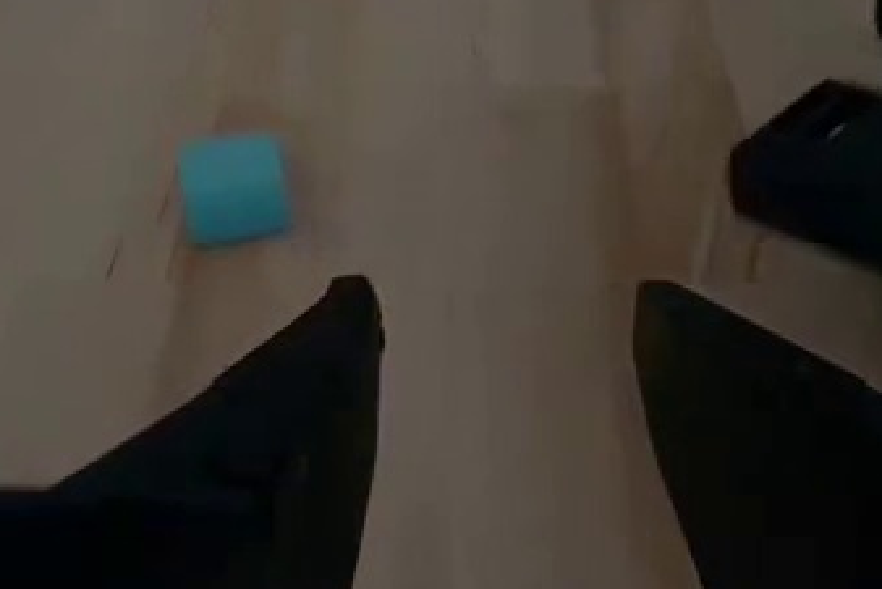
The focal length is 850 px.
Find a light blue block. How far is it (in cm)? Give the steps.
Location: (236, 208)
Endpoints: (225, 136), (241, 239)
Size in the image = sqrt((241 - 225)**2 + (239 - 136)**2) = 104 px
True size ~ 3.1 cm
Depth = focal length * true size / size in the image = 850 * 3.1 / 104 = 25.3 cm
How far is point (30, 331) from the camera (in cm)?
22.8
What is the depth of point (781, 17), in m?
0.35
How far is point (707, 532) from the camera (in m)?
0.09
